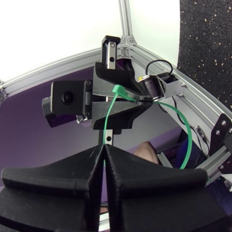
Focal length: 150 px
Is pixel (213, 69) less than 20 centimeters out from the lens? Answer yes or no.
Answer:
no
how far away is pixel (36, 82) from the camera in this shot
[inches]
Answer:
24.9 inches
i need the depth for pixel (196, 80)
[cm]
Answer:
38.8 centimeters
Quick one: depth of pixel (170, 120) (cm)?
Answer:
158.6 centimeters
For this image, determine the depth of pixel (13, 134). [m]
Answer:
1.448 meters
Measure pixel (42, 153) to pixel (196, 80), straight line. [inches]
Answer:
61.3 inches
